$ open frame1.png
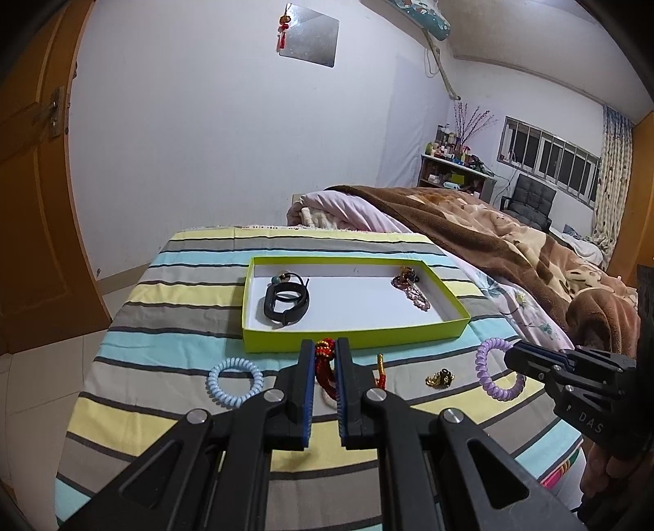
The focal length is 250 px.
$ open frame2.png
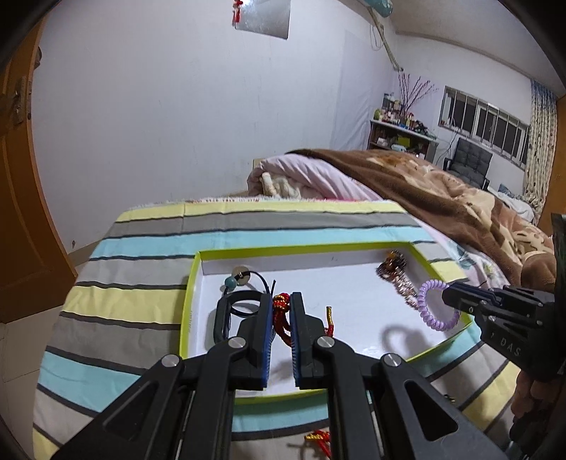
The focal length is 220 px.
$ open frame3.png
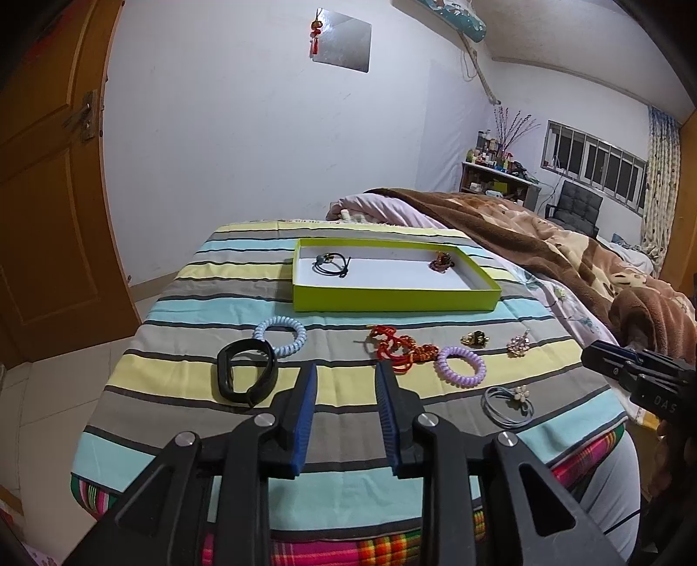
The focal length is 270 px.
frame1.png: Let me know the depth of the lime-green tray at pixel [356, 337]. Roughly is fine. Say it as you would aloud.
ten inches
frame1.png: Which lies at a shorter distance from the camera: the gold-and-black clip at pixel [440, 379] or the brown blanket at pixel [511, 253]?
the gold-and-black clip
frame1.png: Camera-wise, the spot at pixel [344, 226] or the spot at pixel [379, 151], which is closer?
the spot at pixel [344, 226]
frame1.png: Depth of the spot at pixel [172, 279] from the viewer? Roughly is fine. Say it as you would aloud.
thirteen inches
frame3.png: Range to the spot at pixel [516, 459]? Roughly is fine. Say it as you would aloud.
two inches
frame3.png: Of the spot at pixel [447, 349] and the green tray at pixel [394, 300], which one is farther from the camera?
the green tray at pixel [394, 300]
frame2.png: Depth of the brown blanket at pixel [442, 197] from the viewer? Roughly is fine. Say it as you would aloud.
twenty-two inches
